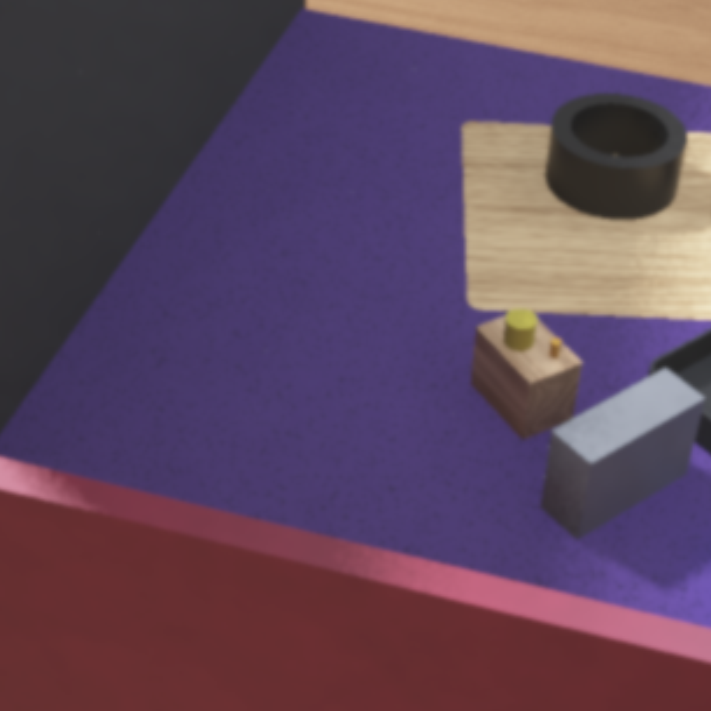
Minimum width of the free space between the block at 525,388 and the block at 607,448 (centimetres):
4.6 centimeters
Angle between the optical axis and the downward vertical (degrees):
49 degrees
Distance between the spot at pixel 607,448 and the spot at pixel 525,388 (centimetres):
8.9 centimeters
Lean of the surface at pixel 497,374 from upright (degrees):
0 degrees
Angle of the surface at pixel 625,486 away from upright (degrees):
0 degrees
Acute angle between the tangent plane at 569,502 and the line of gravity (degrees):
0 degrees
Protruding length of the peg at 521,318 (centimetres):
1.9 centimeters
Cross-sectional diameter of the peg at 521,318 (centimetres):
2.0 centimeters
